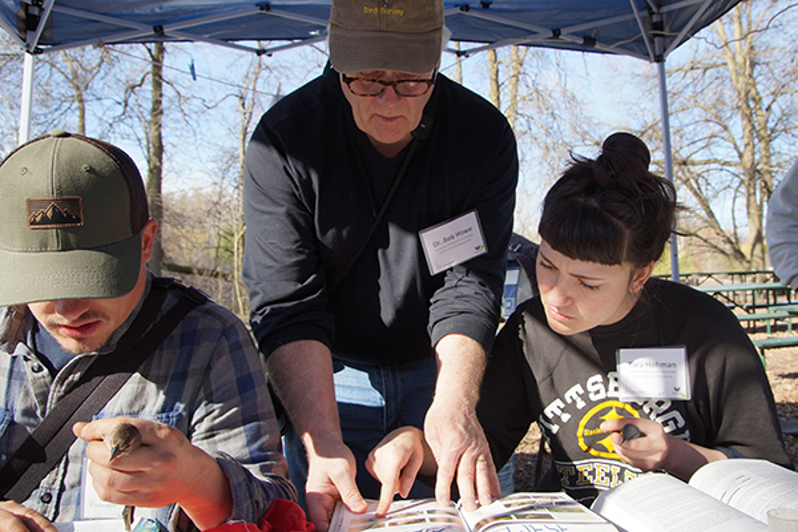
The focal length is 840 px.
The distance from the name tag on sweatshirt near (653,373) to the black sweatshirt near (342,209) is 0.52 m.
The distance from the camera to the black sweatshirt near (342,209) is 1.26 m.
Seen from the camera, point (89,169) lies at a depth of 1.03 m.
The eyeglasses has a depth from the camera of 1.18 m.
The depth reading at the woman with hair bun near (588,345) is 1.29 m.
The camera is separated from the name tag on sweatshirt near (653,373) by 1.24 m.
